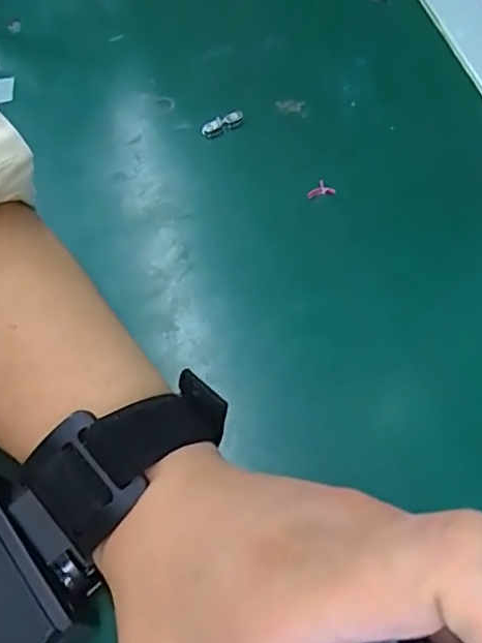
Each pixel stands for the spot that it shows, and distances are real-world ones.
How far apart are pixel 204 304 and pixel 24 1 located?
0.261 meters

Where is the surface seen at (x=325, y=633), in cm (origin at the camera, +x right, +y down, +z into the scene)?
(1.7, 6.2, 12.4)

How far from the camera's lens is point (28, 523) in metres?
0.201

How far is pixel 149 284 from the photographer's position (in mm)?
288

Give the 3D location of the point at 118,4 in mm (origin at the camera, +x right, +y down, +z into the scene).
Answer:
(-82, -211, 386)

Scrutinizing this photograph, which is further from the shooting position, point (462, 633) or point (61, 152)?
point (61, 152)

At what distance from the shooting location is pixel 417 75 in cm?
35.6

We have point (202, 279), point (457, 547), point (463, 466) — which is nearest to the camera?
point (457, 547)

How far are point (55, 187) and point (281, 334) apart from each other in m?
0.146

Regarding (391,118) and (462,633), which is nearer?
(462,633)

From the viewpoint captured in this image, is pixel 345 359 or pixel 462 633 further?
pixel 345 359

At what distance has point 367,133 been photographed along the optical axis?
0.334 m

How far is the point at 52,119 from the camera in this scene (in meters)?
0.342

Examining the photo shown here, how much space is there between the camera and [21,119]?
13.53 inches

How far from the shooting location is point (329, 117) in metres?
0.341

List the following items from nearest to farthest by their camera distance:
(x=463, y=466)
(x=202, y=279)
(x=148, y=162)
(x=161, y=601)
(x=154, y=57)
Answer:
(x=161, y=601), (x=463, y=466), (x=202, y=279), (x=148, y=162), (x=154, y=57)

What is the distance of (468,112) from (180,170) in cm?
16.9

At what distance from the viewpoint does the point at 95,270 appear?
298 millimetres

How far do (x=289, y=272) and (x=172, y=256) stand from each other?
0.191 ft

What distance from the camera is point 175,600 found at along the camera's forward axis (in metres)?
0.149

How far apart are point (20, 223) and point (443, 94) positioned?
25.5 cm

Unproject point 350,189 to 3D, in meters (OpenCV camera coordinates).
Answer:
(0.057, -0.070, 0.316)
